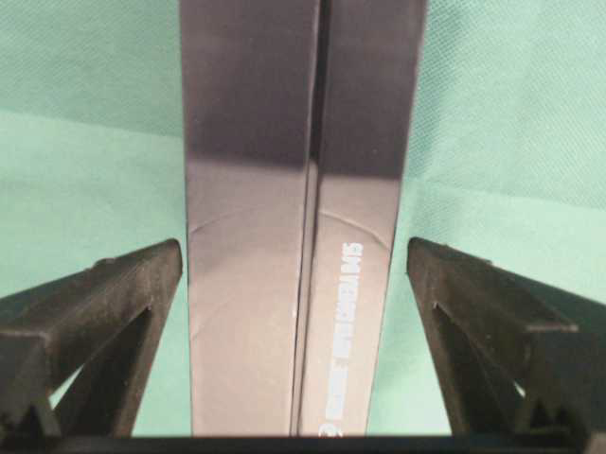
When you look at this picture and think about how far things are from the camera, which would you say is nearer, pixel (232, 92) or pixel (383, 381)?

pixel (232, 92)

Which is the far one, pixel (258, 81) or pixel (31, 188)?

pixel (31, 188)

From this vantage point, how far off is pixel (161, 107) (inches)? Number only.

9.2

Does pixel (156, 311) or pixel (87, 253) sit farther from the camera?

pixel (87, 253)

